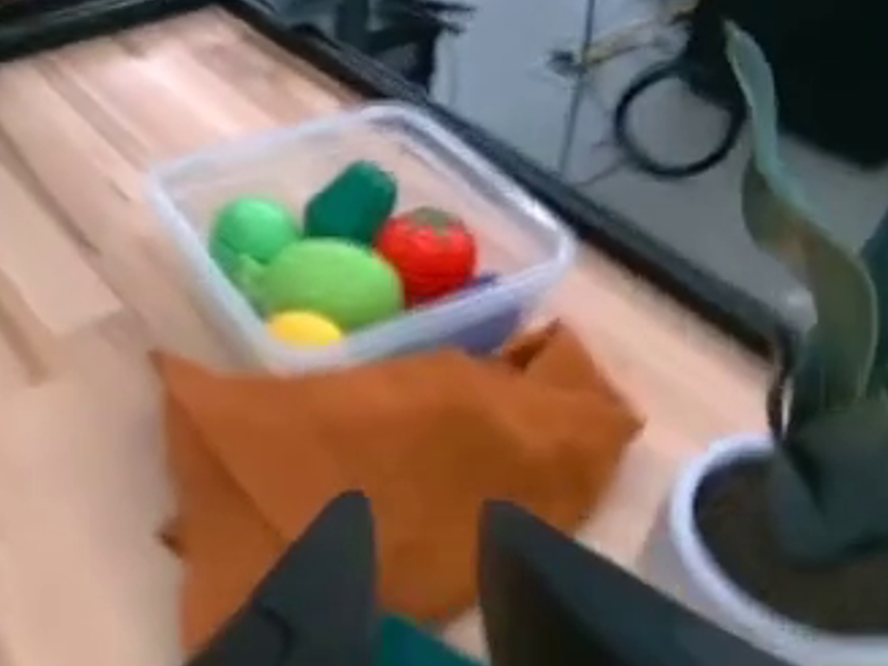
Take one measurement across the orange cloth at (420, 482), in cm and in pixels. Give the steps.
Actual span ≈ 18.8 cm
Edges: (180, 502), (615, 466)
Apparent span = √((615 - 180)² + (502 - 466)²) = 436 px
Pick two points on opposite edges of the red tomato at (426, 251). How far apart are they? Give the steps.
Actual span ≈ 4.2 cm
Edges: (397, 268), (466, 230)
Apparent span = √((466 - 397)² + (268 - 230)²) = 79 px
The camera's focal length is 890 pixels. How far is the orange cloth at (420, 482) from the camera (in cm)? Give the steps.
Distance from the camera = focal length × actual span / apparent span = 890 × 18.8 / 436 = 38.4 cm
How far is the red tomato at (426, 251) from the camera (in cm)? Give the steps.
Distance from the camera = focal length × actual span / apparent span = 890 × 4.2 / 79 = 47.3 cm
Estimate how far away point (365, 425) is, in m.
0.349
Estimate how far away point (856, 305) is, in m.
0.209
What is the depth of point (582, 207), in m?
0.536
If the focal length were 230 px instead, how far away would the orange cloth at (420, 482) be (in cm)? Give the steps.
Distance from the camera = focal length × actual span / apparent span = 230 × 18.8 / 436 = 9.9 cm
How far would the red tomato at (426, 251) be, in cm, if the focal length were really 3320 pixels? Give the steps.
Distance from the camera = focal length × actual span / apparent span = 3320 × 4.2 / 79 = 176.5 cm
